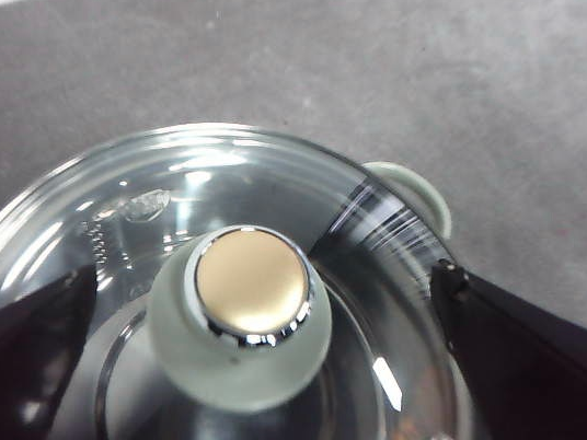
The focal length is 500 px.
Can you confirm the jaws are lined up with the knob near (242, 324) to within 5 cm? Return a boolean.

true

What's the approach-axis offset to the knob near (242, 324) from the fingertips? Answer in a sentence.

Ignoring sideways offset, the knob near (242, 324) is ahead of the fingertips along the approach axis by 2.9 cm.

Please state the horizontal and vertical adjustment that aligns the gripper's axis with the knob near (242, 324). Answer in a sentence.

The alignment correction needed for the knob near (242, 324) in the tool frame is 0.8 cm left and 3.6 cm down.

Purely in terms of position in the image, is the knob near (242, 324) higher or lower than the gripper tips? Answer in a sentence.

In the image, the knob near (242, 324) appears lower than the gripper tips.

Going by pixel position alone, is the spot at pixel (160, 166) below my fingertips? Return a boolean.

False.

